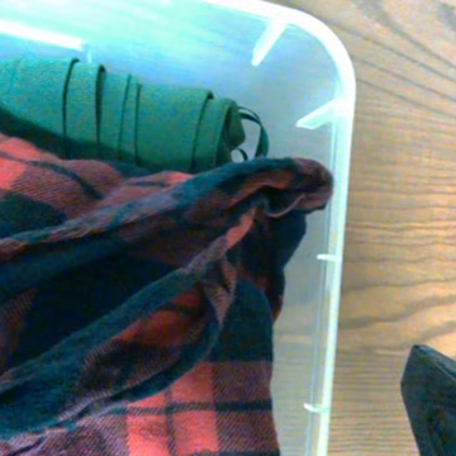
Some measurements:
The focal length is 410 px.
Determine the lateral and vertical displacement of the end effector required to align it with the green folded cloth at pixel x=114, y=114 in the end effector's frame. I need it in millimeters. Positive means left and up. 33, 44
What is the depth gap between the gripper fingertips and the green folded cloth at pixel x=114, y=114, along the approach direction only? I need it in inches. 3.6
